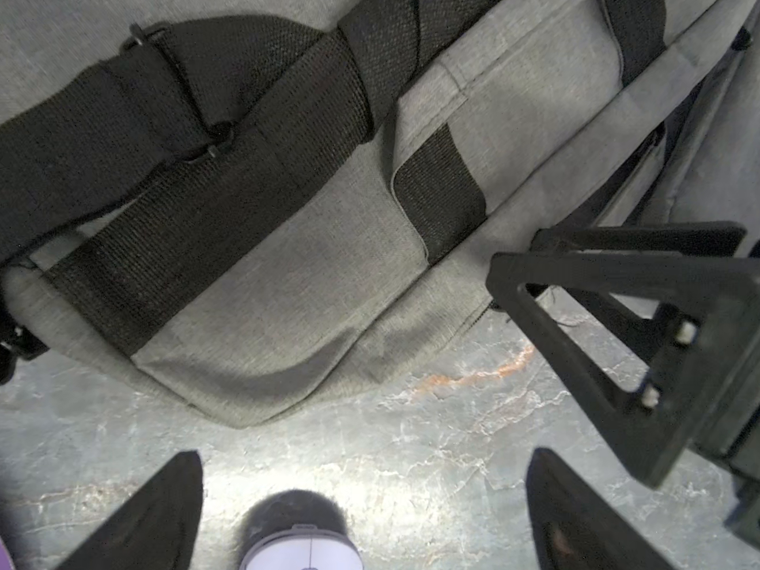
Is moving up or moving down in the wrist cam view what aims the gripper at the mouse at (300,560)?
Down from the camera's view.
left or right of the jaws: the mouse at (300,560)
Hmm, left.
How far to go forward till I'm level with the mouse at (300,560)? A rough figure will do.
Roughly 3 cm.
